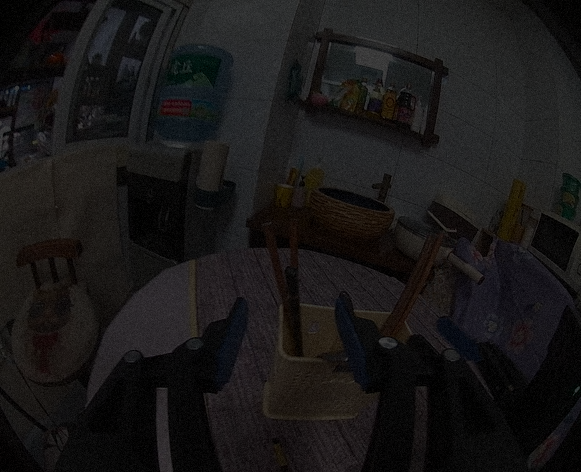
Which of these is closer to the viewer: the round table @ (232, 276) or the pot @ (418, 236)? round table
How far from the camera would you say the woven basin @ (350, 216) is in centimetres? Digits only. 78.5
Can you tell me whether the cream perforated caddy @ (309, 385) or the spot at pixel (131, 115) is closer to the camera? cream perforated caddy @ (309, 385)
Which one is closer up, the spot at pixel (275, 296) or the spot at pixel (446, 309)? spot at pixel (275, 296)
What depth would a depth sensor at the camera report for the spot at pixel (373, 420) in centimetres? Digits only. 22.4
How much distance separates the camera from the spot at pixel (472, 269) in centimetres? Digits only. 59.6
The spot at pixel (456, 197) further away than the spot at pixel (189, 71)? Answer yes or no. Yes
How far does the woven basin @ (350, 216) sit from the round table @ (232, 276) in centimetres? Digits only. 49.2
